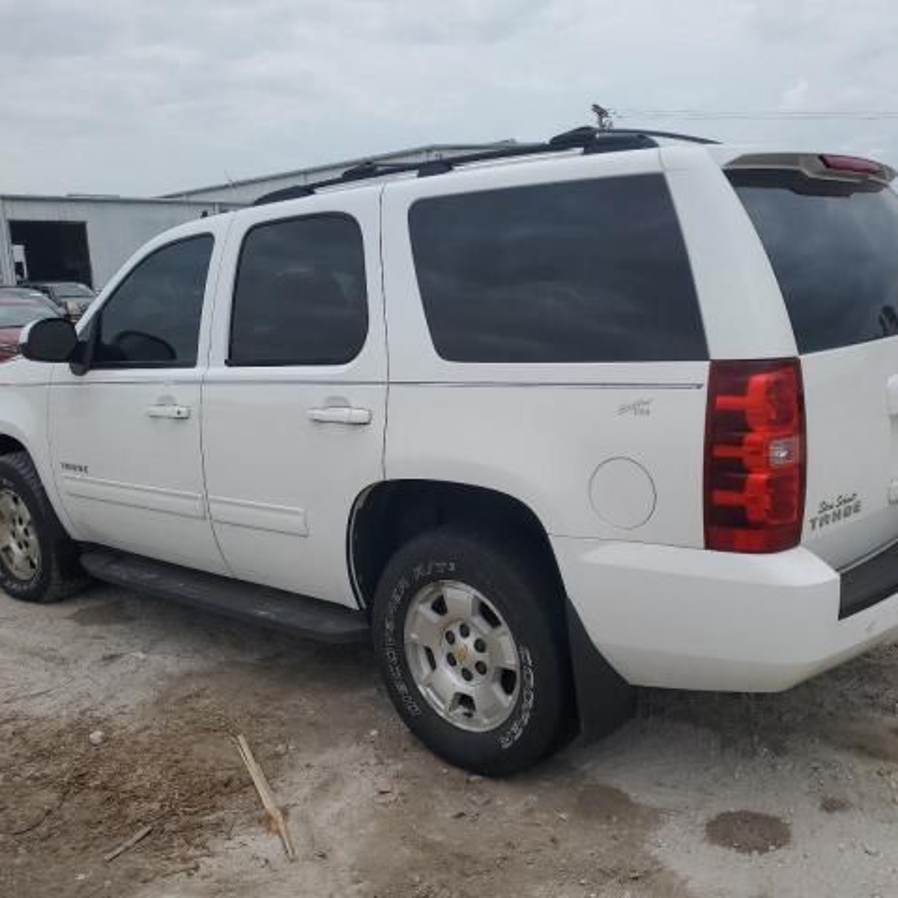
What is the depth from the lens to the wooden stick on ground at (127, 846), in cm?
296.4
